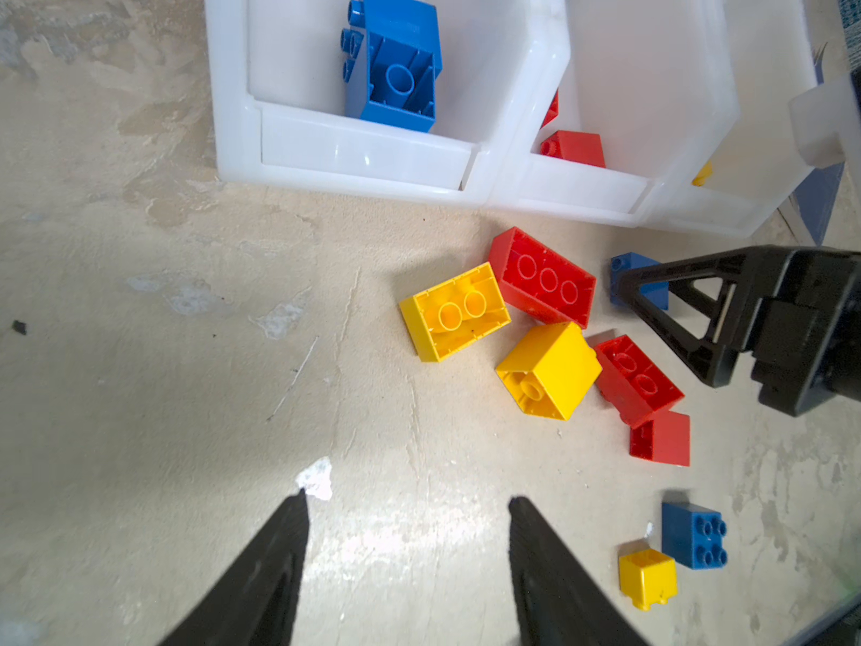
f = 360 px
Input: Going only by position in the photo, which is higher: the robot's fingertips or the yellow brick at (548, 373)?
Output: the yellow brick at (548, 373)
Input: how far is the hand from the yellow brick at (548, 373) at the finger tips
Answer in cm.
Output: 11.6 cm
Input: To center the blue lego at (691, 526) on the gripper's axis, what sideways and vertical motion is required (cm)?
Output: right 18.1 cm / down 12.9 cm
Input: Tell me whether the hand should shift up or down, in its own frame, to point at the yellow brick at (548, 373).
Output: down
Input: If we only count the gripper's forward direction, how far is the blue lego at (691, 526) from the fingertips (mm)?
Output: 85 mm
